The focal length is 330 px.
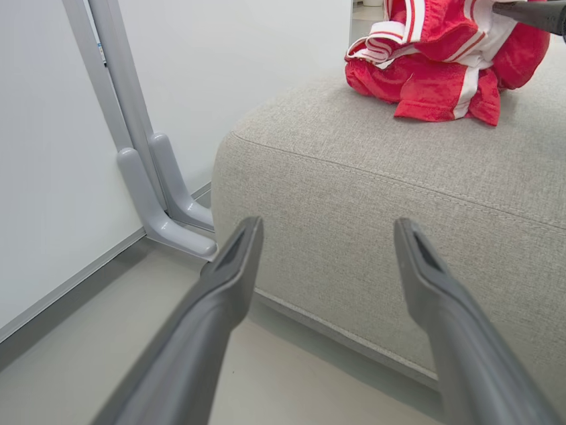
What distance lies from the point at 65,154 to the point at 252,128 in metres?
0.304

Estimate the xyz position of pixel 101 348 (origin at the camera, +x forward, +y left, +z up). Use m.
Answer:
(0.543, 0.284, -0.215)

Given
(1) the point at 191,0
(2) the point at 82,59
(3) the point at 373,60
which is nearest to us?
(3) the point at 373,60

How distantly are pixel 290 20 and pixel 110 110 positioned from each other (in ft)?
1.912

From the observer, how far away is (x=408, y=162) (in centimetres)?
30.3

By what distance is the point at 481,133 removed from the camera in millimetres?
307

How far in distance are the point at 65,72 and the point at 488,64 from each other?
1.772 ft

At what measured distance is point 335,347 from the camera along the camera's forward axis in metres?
0.512

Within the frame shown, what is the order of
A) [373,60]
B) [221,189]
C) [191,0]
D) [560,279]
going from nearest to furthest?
[560,279] < [373,60] < [221,189] < [191,0]

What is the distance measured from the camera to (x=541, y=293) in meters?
0.241

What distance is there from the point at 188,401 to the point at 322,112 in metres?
0.363

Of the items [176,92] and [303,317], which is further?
[176,92]

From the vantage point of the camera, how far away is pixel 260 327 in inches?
21.71

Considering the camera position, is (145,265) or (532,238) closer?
(532,238)

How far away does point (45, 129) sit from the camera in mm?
479

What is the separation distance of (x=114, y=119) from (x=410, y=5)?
476 millimetres

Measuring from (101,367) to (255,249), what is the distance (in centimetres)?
54.4

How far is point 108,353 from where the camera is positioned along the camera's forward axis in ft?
1.752

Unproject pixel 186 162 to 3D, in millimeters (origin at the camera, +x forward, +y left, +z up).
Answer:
(722, 201, 105)

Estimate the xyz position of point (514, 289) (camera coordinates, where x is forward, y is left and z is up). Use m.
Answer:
(0.251, -0.191, -0.064)

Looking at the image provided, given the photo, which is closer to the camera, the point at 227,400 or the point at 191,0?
the point at 227,400

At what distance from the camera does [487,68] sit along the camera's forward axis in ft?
1.025

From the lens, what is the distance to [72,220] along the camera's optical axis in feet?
1.796
